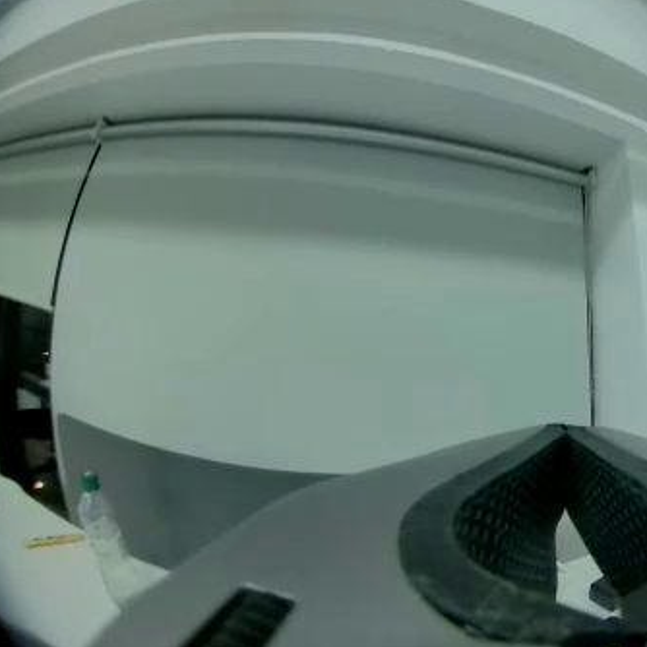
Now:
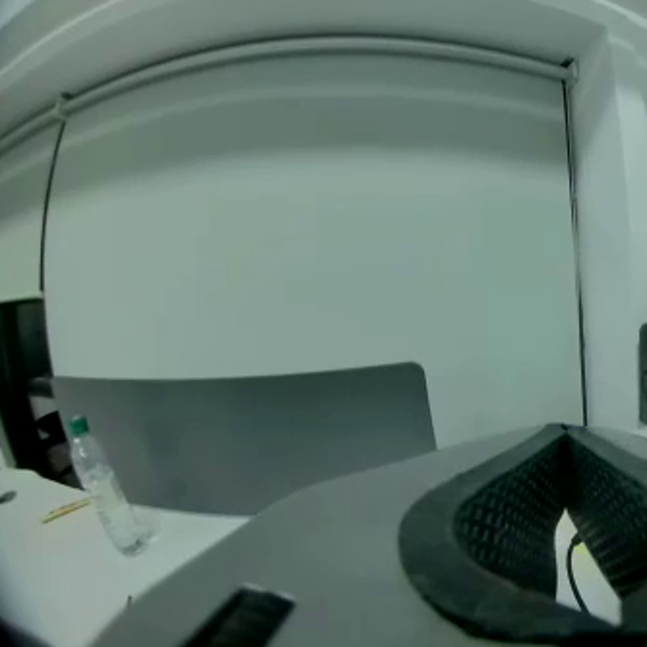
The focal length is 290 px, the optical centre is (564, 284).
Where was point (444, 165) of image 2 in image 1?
[470, 267]
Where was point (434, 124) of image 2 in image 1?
[463, 226]
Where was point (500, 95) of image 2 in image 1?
[525, 200]
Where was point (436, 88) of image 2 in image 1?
[466, 190]
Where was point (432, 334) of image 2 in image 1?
[449, 430]
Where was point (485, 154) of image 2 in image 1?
[509, 257]
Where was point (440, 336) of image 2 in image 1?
[456, 433]
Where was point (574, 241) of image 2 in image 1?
[588, 341]
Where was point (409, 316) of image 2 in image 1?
[427, 412]
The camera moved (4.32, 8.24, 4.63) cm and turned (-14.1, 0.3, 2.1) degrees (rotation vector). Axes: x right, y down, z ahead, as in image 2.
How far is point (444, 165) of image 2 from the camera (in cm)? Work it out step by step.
Match in image 1: (470, 267)
Lens distortion: too large to triangulate
Estimated depth ≈ 67.7 cm
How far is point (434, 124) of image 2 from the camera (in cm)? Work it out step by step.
Match in image 1: (463, 226)
Lens distortion: too large to triangulate
Estimated depth ≈ 66.2 cm
